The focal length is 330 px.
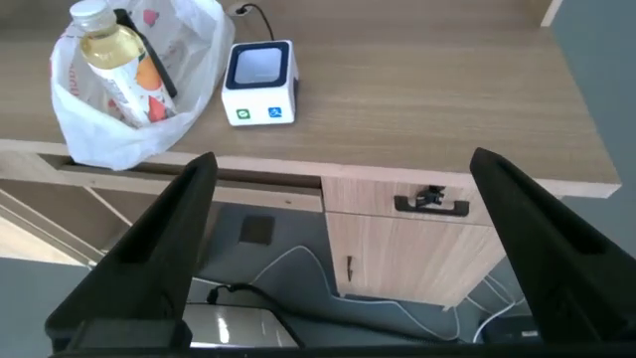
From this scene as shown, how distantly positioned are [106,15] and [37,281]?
3.831 ft

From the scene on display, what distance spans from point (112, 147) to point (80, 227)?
0.715 meters

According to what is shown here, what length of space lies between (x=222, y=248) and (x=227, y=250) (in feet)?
0.064

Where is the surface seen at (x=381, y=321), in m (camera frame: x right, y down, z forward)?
(0.184, 0.412, 0.916)

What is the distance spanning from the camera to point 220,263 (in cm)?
106.7

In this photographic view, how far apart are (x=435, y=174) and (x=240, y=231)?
35.20 inches

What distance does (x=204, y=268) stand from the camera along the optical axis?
1078mm

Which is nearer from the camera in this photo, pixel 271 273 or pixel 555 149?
pixel 555 149

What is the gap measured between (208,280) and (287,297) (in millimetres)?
267

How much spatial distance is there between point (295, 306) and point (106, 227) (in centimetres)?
66.9

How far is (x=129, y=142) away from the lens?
1.433 feet

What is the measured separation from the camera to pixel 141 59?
0.402 m

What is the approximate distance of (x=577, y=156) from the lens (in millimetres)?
347

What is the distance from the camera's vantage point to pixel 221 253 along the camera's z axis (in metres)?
1.089

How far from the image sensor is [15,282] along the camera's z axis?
110.8cm

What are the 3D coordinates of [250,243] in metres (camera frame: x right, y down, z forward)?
(-0.224, 0.225, 1.103)

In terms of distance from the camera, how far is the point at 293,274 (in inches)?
40.33

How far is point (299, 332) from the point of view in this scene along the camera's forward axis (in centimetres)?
92.6

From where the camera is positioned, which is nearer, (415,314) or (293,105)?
(293,105)

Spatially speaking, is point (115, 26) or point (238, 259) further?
point (238, 259)

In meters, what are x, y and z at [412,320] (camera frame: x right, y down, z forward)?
(0.271, 0.403, 0.902)
